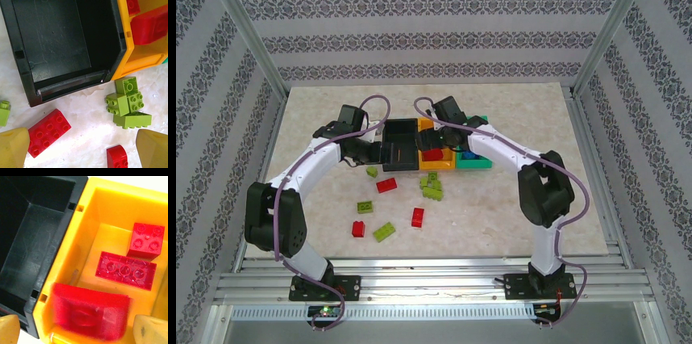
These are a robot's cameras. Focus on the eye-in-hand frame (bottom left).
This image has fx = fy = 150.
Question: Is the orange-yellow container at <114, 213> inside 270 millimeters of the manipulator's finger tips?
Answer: yep

